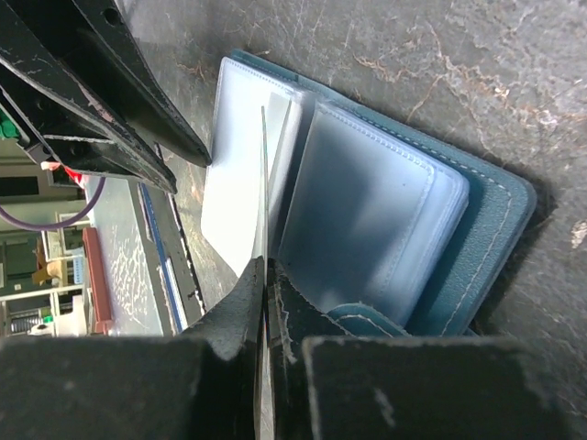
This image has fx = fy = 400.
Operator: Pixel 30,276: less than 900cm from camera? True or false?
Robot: true
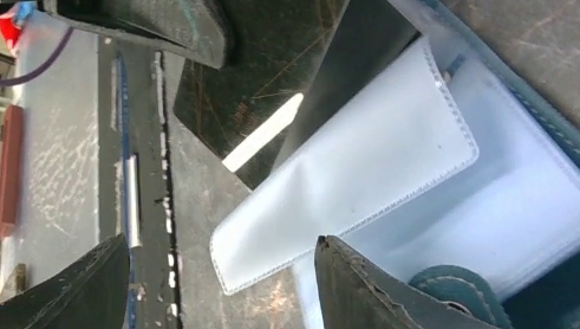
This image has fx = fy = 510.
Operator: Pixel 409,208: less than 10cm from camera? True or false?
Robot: false
